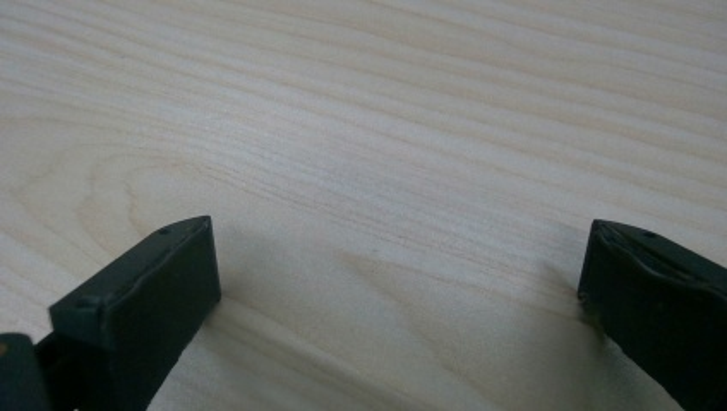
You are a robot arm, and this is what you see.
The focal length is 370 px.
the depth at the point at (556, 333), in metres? 0.096
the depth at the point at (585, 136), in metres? 0.123
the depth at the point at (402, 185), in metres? 0.115
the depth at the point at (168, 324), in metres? 0.067
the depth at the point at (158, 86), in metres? 0.134
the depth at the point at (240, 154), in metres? 0.119
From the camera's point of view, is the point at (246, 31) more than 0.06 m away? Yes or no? Yes.
